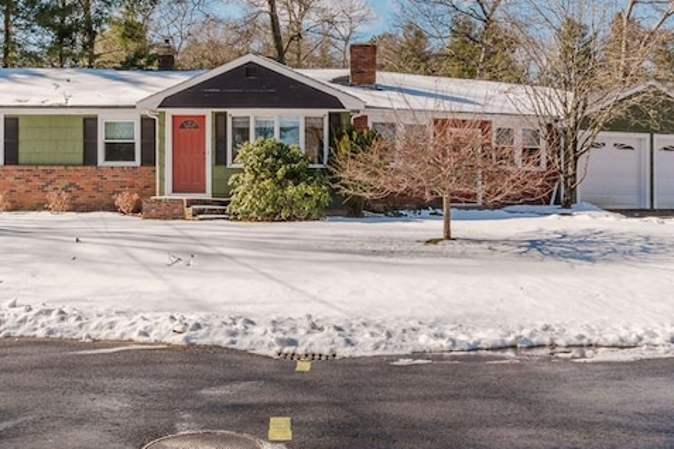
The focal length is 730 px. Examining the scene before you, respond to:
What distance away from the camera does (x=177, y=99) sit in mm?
19132

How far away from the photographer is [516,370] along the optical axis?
247 inches

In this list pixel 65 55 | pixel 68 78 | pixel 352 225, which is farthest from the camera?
pixel 65 55

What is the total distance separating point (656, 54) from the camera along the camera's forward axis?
78.3 ft

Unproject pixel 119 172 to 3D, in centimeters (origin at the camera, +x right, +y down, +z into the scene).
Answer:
(-616, -146, 2030)

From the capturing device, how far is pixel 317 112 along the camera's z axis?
19442 mm

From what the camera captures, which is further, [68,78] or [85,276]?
[68,78]

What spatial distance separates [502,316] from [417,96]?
49.4ft

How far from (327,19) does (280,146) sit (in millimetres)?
20132

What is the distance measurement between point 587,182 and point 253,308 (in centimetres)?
1766

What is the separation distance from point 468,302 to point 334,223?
319 inches

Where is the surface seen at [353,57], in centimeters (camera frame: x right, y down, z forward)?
(54, -539, 2321)

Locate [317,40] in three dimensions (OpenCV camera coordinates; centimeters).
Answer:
(-107, -992, 3873)

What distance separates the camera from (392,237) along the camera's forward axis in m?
14.2

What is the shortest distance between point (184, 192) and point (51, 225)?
4.46 m

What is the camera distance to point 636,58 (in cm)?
2031

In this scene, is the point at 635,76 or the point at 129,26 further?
the point at 129,26

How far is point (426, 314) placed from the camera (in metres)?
8.21

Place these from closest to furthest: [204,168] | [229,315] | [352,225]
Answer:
[229,315] < [352,225] < [204,168]

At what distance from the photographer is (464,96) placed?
2321 cm

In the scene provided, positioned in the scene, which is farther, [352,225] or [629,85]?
[629,85]

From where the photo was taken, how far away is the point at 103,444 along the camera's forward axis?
4297 mm

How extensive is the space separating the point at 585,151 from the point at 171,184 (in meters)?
11.9
